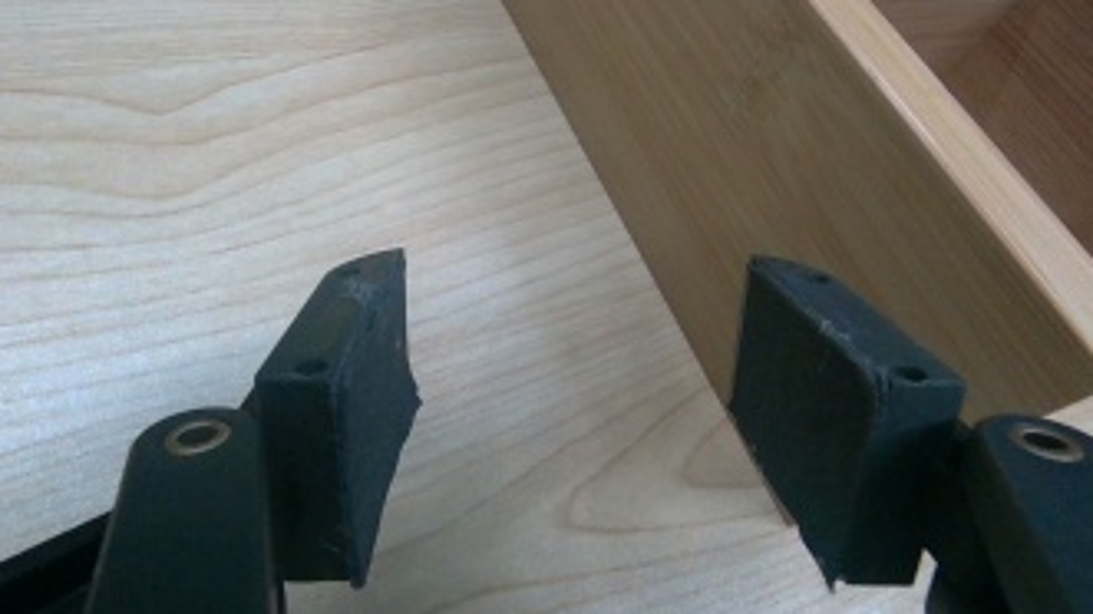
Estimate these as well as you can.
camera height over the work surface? 134 mm
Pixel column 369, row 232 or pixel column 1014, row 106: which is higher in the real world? Pixel column 1014, row 106
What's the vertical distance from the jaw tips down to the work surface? 38 mm
